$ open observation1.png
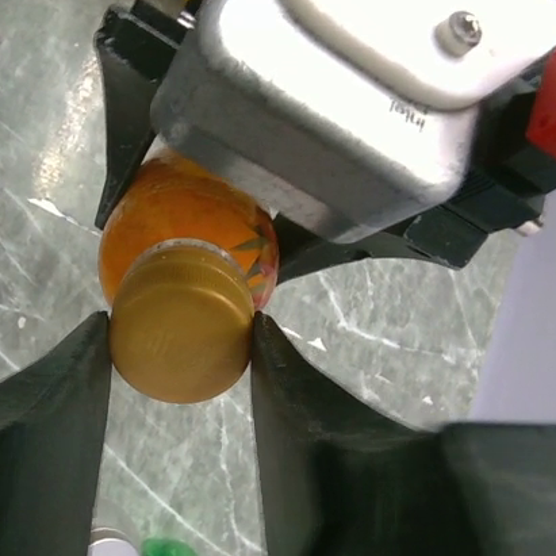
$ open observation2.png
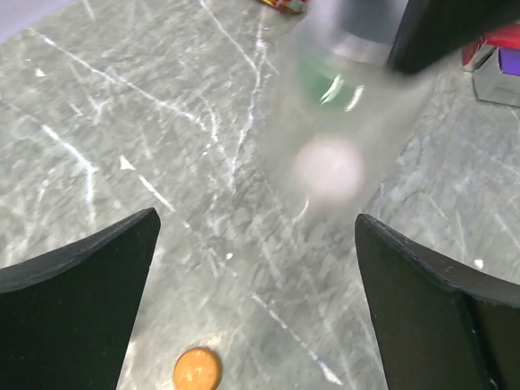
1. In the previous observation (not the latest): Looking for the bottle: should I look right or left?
Left.
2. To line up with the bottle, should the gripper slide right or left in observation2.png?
Right.
